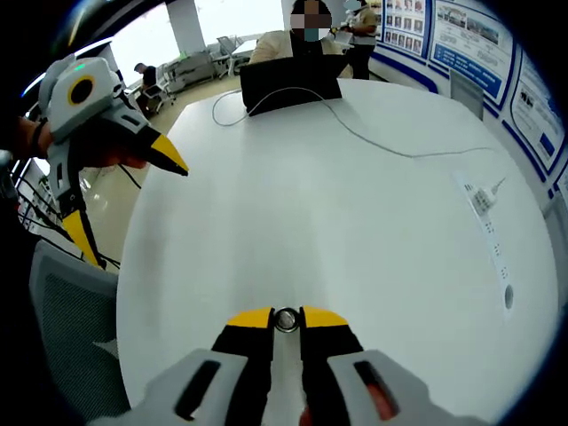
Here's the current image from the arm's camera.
- What's the depth to the spring seen at (286, 320)?
- 100 mm
- Which is the more faraway one, point (259, 221) or point (358, 144)?
- point (358, 144)
- Relative to the camera, is point (188, 184) farther off than point (218, 365)? Write 1 for yes and 0 for no.
- 1
- I'm checking: point (297, 215) further than 80 mm from the camera? Write 1 for yes and 0 for no.
- 1
- What's the depth of point (427, 290) in this frame?
- 150 mm
